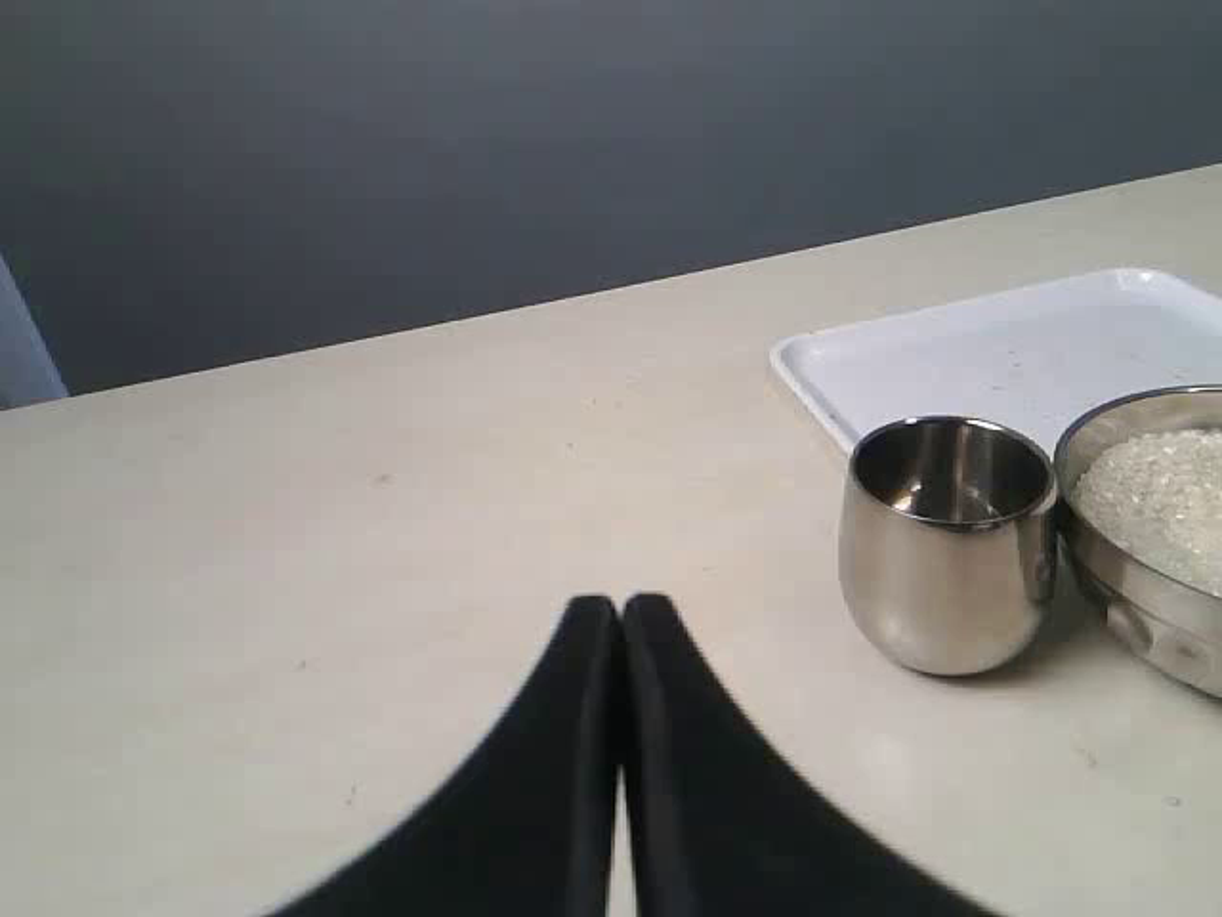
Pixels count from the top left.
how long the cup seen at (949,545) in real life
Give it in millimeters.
107 millimeters

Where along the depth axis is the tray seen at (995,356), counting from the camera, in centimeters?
57.3 centimeters

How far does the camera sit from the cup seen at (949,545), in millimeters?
324 millimeters

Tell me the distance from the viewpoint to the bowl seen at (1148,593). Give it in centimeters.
32.1 centimeters

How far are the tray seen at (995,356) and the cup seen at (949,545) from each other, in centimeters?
28.8 centimeters

